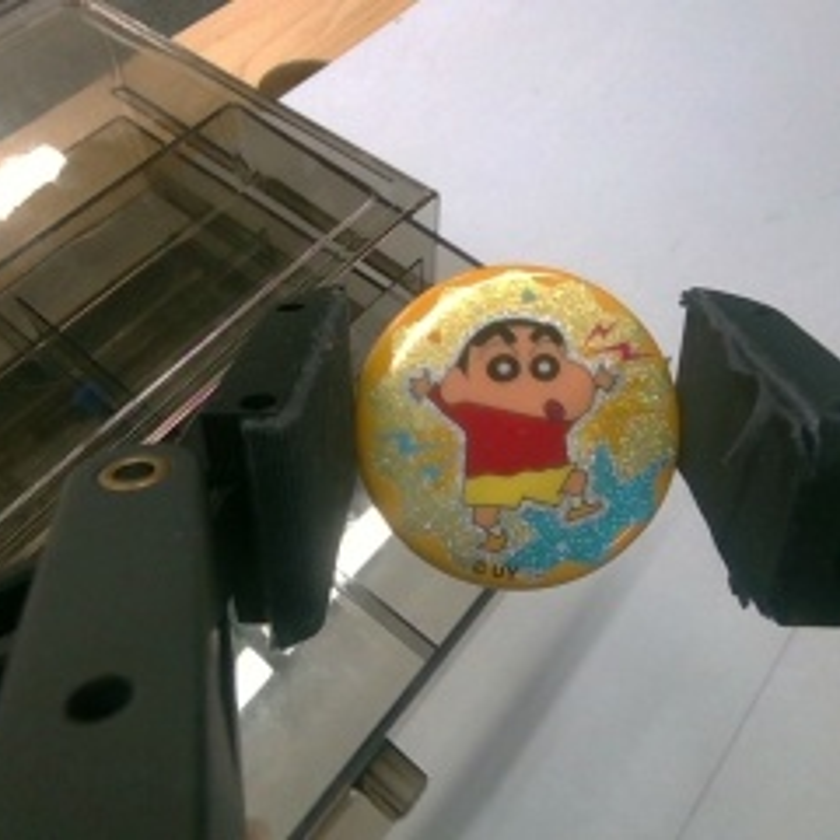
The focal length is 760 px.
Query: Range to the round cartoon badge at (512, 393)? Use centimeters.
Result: 9.2 cm
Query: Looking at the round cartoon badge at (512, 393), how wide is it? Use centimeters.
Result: 3.9 cm
